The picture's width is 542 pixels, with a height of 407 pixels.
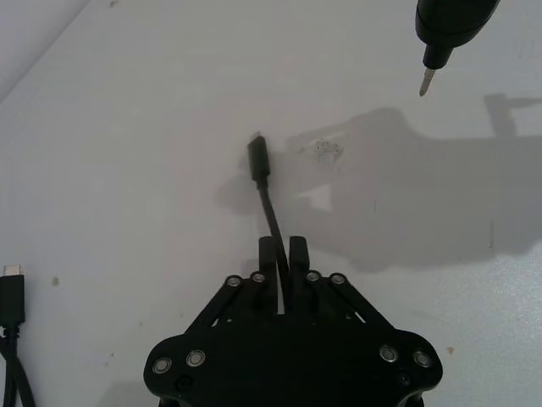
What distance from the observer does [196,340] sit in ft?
0.353

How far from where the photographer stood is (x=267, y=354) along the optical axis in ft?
0.337

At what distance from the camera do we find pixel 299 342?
0.345 ft

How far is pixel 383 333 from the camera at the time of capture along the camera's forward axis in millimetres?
108

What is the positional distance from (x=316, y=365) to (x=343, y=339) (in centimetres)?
1.3

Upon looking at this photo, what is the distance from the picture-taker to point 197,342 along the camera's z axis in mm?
107

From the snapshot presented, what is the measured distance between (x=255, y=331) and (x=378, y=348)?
0.039 m

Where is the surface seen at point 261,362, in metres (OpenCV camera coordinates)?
(-0.003, 0.048, 0.101)

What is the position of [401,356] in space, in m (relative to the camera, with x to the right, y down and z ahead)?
(0.040, 0.046, 0.101)

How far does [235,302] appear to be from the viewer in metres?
0.142

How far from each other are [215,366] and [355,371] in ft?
0.136

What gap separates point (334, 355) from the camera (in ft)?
0.332

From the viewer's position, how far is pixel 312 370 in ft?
0.321

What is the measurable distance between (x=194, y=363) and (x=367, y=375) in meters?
0.052

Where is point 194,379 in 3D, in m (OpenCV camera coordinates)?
(-0.022, 0.050, 0.095)

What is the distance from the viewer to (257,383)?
9.6cm
